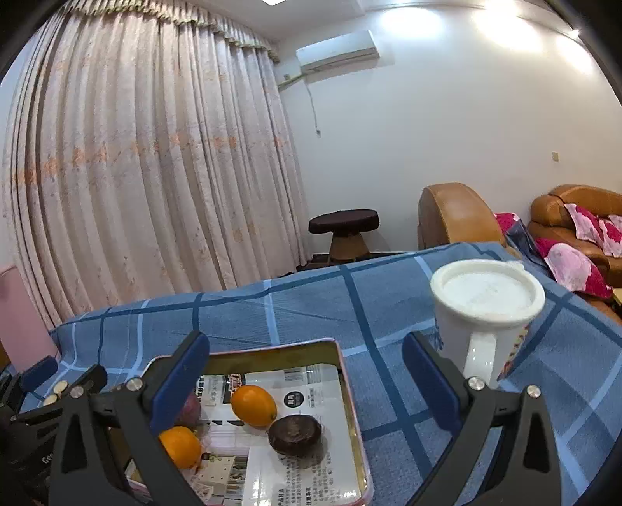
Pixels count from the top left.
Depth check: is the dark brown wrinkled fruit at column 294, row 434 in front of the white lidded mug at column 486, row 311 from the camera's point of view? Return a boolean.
false
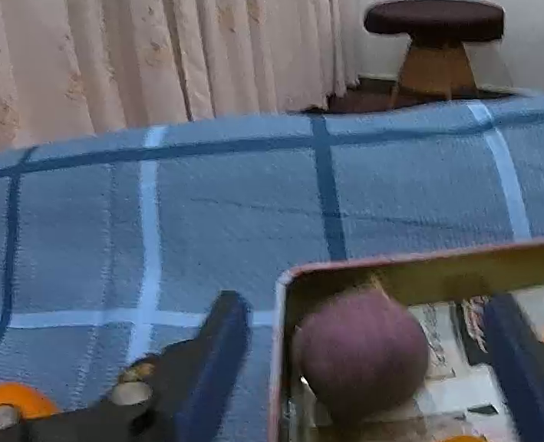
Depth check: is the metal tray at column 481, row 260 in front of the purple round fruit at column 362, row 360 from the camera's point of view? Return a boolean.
false
